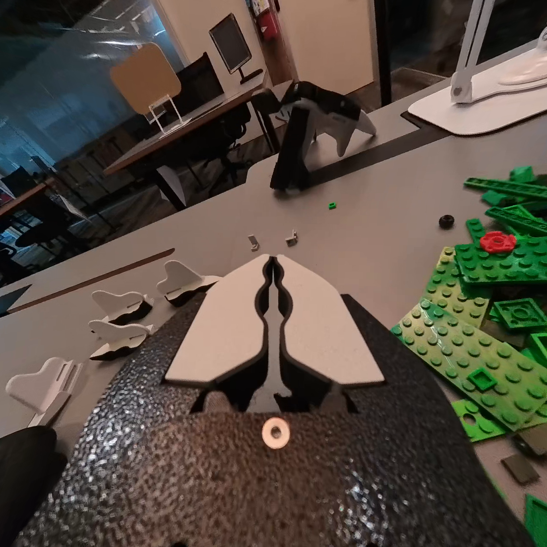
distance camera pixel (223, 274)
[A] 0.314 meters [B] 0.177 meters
[A]
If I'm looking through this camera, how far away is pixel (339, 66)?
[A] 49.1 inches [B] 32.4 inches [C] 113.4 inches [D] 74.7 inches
[C]
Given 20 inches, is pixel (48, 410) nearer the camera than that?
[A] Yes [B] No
[A]
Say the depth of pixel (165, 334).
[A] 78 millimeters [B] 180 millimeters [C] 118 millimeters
[A]
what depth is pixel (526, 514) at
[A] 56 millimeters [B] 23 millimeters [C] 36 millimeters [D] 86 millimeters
[D]
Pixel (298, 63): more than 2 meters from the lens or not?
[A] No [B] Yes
[B]
